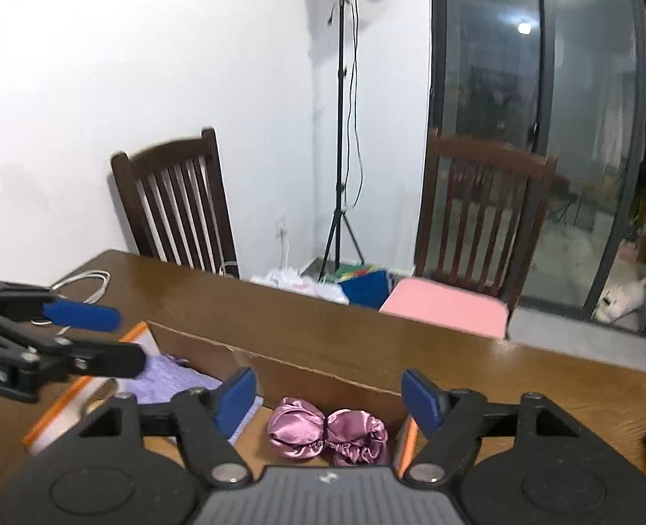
**Question:** depth of the spot at pixel (448,455)
Give it in mm.
**Answer:** Estimated at 57 millimeters.

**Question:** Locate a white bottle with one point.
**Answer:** I don't see a white bottle.

**Question:** what is distance between the spot at pixel (280,120) and the box @ (311,375)
Give it in mm.
**Answer:** 1367 millimeters or so.

